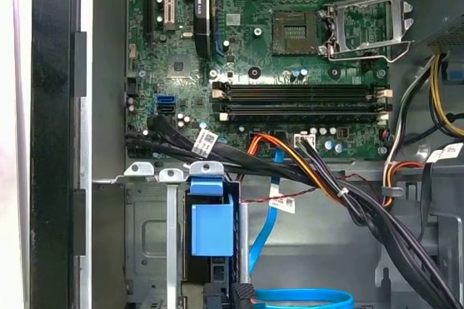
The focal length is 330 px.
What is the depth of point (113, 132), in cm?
26.4
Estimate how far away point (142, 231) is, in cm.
32.2
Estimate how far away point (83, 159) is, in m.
0.159
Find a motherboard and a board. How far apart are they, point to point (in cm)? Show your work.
Motherboard: pixel (228, 59), depth ≈ 30.9 cm
Board: pixel (249, 3), depth ≈ 31.2 cm
Offset across the image ≈ 5.8 cm
Depth offset = 31.2 - 30.9 = 0.3 cm
Straight-line distance = √(offset across the image² + depth offset²) = √(5.8² + 0.3²) = 5.8 cm
